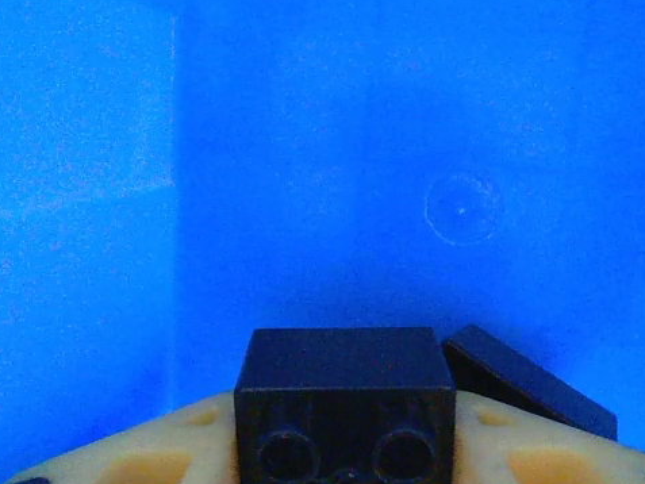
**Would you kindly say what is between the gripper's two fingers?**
A black toy brick

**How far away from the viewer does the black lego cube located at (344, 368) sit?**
approximately 3.1 in

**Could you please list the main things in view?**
Two black blocks, cream gripper fingers, a blue surface

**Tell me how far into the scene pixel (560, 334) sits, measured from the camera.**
approximately 4.5 in

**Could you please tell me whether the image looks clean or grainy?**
Grainy, with visible noise

